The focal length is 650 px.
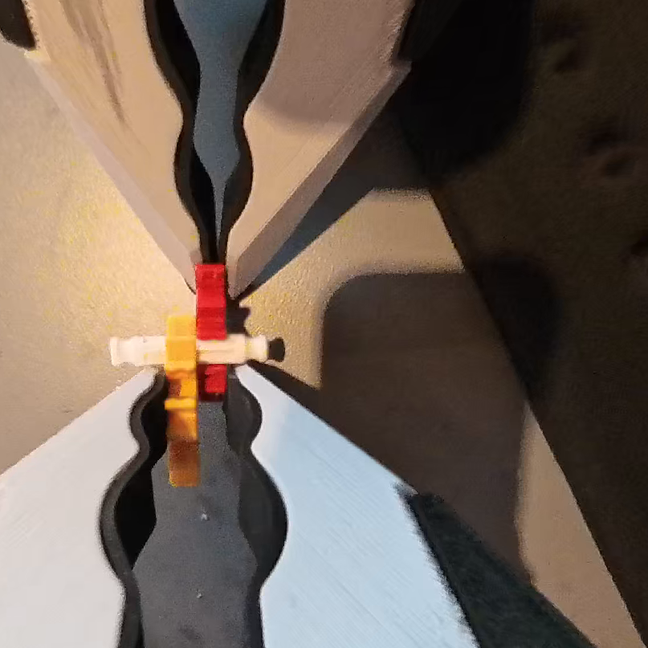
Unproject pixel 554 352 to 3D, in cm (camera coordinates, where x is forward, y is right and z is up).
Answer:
(14.9, 4.6, -0.8)

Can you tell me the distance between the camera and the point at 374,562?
8.2 cm

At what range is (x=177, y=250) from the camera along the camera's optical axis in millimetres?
135

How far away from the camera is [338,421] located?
0.528 ft

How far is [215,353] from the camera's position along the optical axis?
0.134 meters

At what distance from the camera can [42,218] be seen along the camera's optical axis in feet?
0.508

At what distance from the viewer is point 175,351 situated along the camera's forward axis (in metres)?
0.129

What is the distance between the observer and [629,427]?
14.7 cm

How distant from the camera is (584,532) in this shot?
0.544 ft

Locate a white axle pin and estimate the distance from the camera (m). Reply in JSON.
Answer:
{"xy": [233, 351], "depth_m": 0.135}
